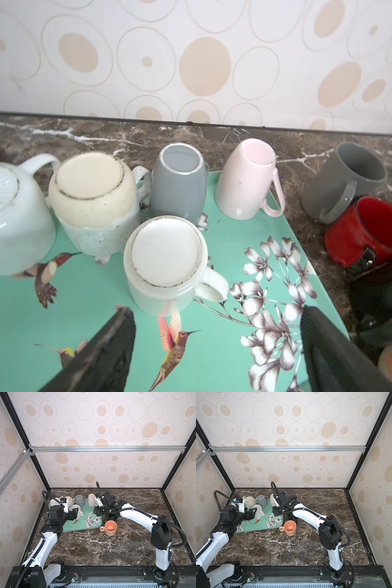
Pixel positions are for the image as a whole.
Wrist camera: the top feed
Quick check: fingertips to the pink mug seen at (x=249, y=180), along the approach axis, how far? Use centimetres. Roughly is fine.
21 centimetres
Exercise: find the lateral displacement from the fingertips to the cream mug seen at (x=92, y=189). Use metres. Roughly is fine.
Left by 0.12 metres
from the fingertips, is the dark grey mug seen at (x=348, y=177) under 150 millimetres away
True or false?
False
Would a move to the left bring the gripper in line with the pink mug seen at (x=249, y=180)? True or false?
False
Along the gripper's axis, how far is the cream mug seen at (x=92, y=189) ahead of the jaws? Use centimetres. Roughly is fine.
14 centimetres
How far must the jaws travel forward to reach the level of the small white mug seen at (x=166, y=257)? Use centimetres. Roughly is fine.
10 centimetres
